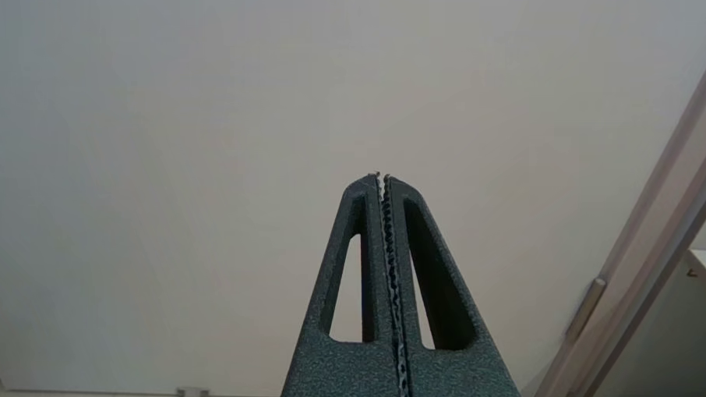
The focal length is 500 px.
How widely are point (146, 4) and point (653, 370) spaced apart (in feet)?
2.85

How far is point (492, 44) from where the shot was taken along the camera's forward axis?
1.702 ft

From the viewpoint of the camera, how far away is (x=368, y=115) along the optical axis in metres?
0.56

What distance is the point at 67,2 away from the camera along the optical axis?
477mm

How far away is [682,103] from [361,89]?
0.35 m

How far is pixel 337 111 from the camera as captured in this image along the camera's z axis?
554 millimetres

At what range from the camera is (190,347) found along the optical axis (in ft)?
2.53

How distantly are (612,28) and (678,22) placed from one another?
64mm

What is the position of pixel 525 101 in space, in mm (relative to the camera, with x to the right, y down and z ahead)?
(187, -105, 556)

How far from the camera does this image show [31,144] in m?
0.56

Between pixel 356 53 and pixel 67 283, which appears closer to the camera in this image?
pixel 356 53

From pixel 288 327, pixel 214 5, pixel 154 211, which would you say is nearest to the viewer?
pixel 214 5

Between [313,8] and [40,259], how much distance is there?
0.50 m

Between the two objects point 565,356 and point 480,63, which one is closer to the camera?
point 480,63

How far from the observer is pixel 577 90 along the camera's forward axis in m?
0.55

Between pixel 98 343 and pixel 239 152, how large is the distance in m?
0.43

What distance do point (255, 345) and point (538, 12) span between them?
1.972ft

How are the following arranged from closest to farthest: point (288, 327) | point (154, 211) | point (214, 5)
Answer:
point (214, 5)
point (154, 211)
point (288, 327)

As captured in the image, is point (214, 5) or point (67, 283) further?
point (67, 283)

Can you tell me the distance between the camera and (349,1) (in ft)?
1.61

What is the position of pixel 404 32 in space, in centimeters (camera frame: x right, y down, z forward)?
(5.0, -16.6, 50.9)

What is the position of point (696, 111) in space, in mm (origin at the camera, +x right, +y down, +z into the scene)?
(376, -94, 562)

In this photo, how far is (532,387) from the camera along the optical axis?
33.82 inches
